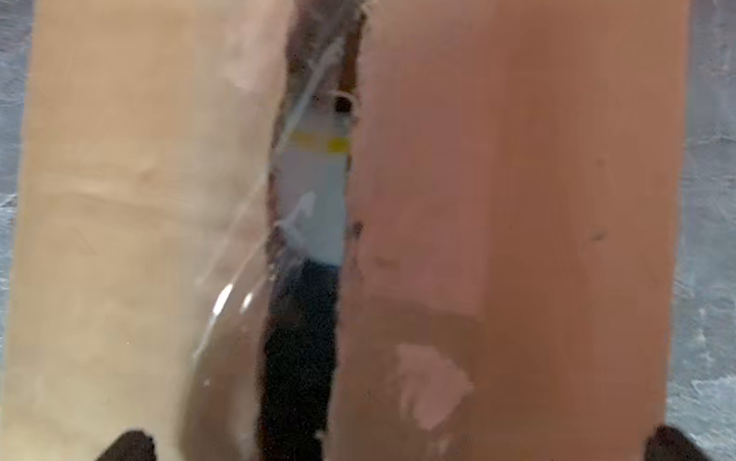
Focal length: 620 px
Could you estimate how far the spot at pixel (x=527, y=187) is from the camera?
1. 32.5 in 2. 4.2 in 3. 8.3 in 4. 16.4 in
2.

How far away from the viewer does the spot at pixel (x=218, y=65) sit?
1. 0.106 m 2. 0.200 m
1.

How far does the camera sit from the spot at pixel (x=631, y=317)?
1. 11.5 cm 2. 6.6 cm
1.

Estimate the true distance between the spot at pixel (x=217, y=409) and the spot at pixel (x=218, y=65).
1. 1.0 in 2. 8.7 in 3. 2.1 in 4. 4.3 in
3.

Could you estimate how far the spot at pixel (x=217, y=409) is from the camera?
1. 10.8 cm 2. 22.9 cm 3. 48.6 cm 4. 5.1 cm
1.

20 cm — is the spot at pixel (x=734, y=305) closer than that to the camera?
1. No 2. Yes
1.

